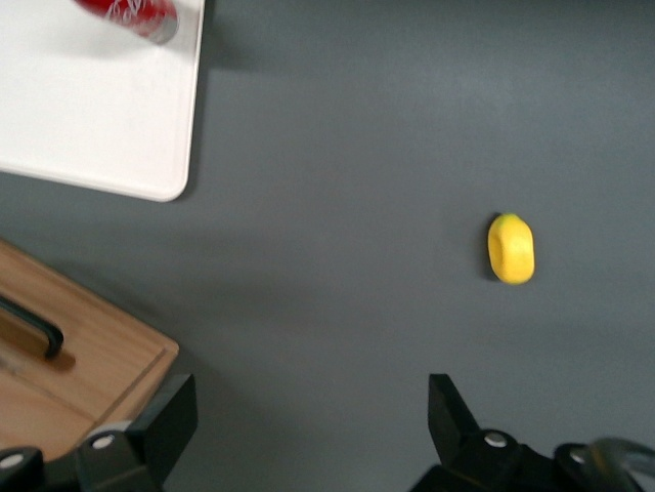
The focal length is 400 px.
Teleop here, how wide is the lemon near <510, 243> so I can set the jaws?
Answer: ~5.0 centimeters.
Before I go further, how long is the lemon near <510, 243>?
Answer: ~8.2 centimeters.
